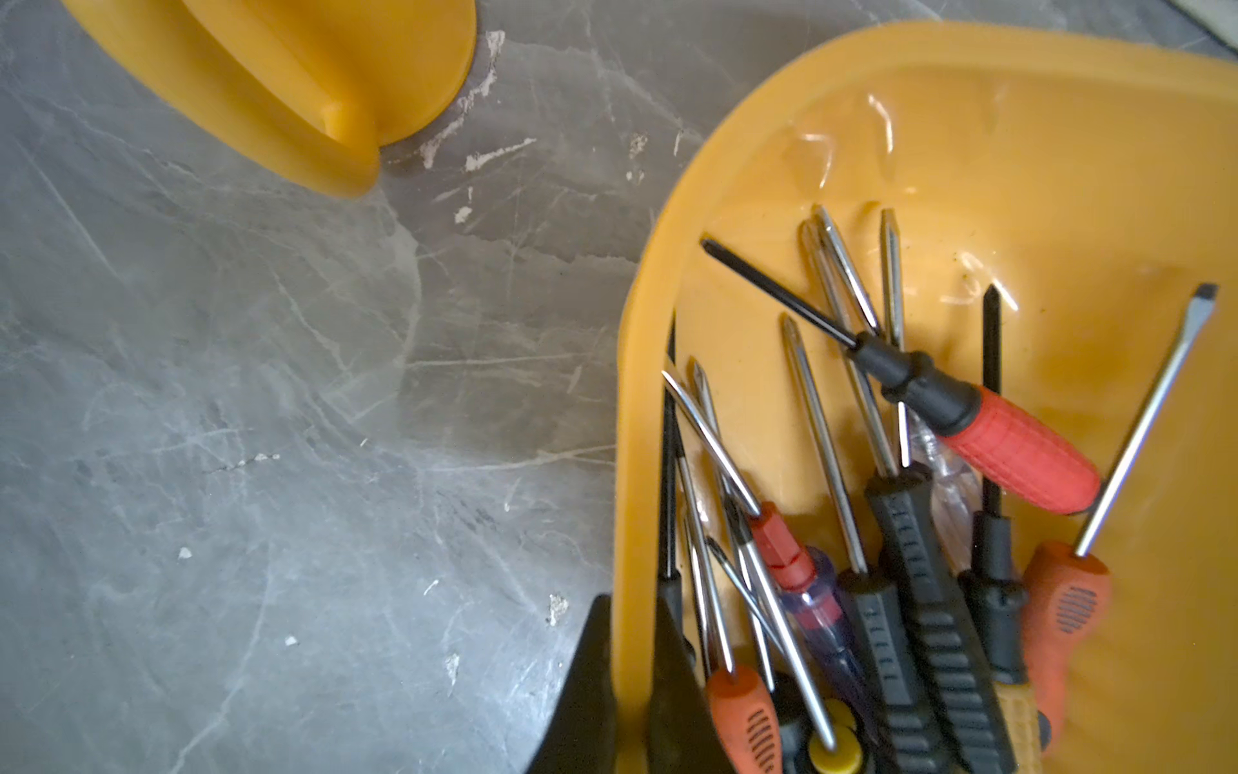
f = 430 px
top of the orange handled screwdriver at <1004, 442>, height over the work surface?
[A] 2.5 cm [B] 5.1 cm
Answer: B
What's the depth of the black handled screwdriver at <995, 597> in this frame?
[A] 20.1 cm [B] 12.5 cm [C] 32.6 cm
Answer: B
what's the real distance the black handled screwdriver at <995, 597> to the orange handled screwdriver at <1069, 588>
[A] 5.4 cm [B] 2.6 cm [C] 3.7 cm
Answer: B
